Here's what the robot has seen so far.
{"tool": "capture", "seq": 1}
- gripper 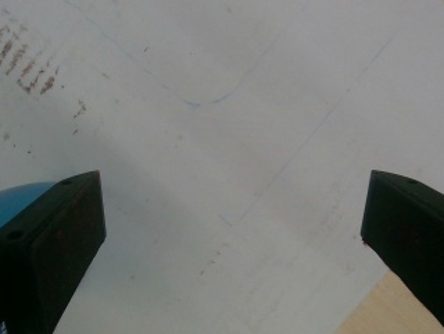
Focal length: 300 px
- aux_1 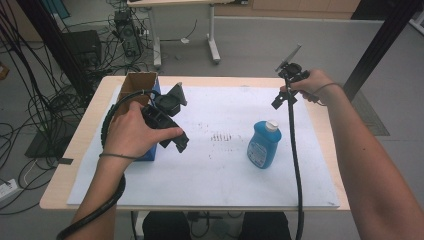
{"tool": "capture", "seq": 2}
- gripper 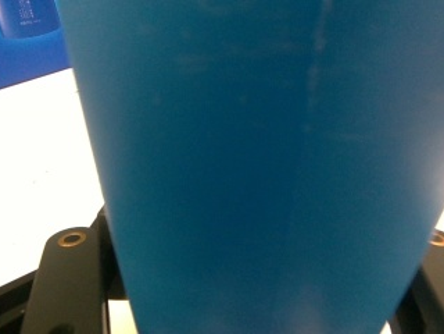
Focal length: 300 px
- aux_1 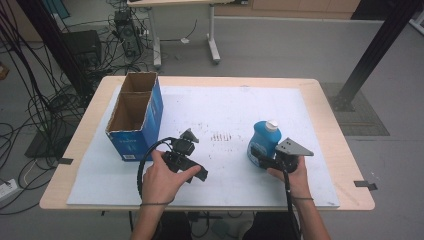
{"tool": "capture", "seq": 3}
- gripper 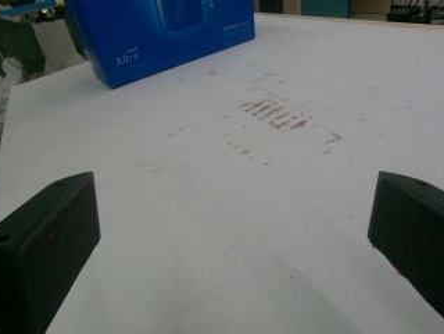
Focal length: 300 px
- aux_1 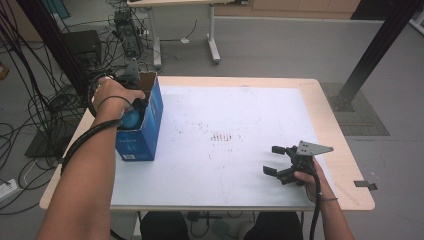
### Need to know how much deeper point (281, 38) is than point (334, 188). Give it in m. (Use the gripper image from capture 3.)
0.285 m

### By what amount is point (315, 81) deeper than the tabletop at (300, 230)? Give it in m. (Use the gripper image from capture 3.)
0.150 m

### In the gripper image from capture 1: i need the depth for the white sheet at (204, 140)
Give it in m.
0.251 m

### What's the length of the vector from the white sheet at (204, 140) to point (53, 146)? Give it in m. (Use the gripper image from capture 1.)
0.127 m

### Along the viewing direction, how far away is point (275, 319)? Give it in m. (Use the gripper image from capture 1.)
0.261 m

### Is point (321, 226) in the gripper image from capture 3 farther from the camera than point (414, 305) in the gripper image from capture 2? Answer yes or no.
yes

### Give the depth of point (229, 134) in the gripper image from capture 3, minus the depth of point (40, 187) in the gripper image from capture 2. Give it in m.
0.062 m

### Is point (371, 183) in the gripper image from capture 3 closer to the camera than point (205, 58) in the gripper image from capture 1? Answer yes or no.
yes

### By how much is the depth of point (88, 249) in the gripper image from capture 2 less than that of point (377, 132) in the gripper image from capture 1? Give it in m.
0.176 m

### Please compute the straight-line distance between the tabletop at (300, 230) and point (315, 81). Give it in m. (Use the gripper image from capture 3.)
0.199 m

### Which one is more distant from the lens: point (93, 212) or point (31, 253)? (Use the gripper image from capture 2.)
point (93, 212)

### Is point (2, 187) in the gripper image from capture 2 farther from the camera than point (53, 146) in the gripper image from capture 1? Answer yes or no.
no

